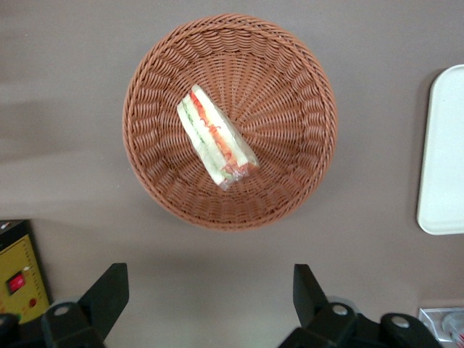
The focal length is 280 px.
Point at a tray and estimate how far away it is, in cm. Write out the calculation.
Location: (442, 152)
Edges: (440, 74), (440, 235)
Span in the image = 235 − 74 = 161 px
Real span ≈ 25.8 cm
Depth = focal length × real span ÷ span in the image = 280 × 25.8 ÷ 161 = 44.9 cm
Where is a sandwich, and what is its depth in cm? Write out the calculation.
Location: (216, 137)
Edges: (195, 149), (231, 122)
Span in the image = √((231 − 195)² + (149 − 122)²) = 45 px
Real span ≈ 5.5 cm
Depth = focal length × real span ÷ span in the image = 280 × 5.5 ÷ 45 = 34.2 cm
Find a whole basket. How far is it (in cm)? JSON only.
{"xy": [290, 95], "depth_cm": 40.6}
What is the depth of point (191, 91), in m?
0.390
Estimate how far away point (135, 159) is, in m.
0.397
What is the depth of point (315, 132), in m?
0.398
